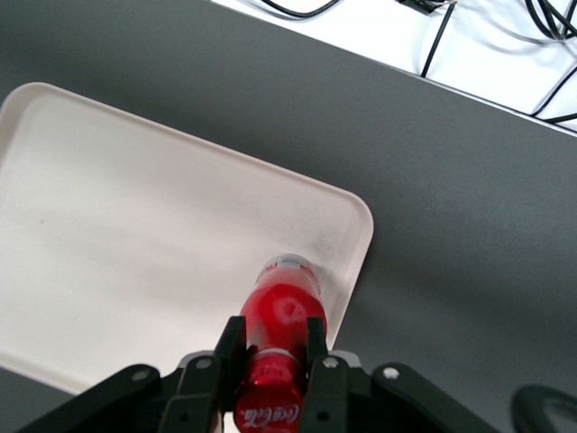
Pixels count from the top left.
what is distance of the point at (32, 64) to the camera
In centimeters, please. 34.5
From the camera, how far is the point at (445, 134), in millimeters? 342
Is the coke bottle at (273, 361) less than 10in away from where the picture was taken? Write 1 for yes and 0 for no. 1
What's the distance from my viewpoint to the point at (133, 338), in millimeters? 333
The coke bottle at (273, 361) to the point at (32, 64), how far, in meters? 0.395
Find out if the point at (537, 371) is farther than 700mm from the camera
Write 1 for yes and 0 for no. 0
